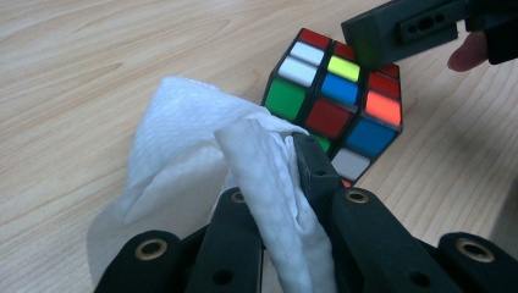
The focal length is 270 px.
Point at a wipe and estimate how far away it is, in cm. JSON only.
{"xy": [180, 173], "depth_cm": 9.7}
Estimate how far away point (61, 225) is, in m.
0.120
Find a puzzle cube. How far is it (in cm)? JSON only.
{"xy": [337, 98], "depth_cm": 10.8}
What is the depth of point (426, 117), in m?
0.203
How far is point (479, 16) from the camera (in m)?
0.099
